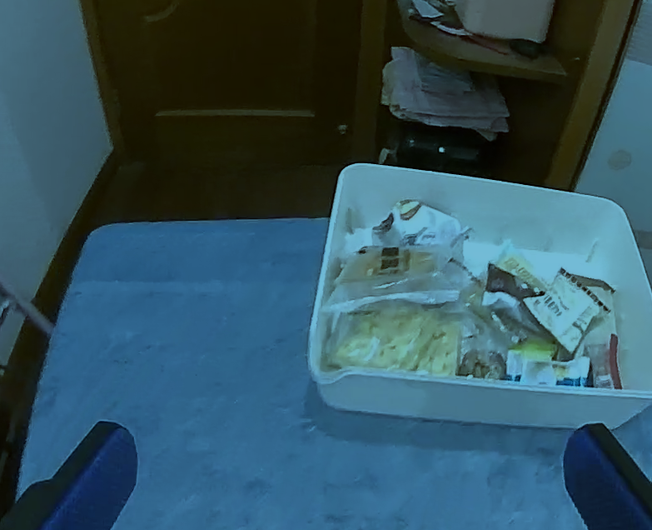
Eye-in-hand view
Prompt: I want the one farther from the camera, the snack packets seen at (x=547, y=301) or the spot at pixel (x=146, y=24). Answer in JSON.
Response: {"estimate": "spot at pixel (x=146, y=24)"}

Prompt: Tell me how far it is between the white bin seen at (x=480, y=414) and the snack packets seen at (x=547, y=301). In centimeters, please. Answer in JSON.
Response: {"estimate_cm": 12.3}

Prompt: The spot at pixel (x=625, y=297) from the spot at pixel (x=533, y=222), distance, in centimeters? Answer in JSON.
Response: {"estimate_cm": 13.2}

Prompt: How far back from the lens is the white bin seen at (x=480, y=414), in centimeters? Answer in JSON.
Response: {"estimate_cm": 39.6}

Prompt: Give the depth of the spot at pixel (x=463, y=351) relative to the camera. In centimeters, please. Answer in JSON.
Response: {"estimate_cm": 44.2}

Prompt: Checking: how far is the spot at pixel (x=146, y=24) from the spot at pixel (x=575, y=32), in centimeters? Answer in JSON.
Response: {"estimate_cm": 116.5}

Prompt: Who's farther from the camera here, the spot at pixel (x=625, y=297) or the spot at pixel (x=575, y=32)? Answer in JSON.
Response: {"estimate": "spot at pixel (x=575, y=32)"}

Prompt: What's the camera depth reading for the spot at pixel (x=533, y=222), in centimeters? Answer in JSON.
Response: {"estimate_cm": 52.5}

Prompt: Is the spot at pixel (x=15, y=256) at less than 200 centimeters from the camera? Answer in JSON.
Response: {"estimate": true}

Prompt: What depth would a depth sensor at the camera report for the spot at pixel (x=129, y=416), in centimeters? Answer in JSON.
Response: {"estimate_cm": 41.2}

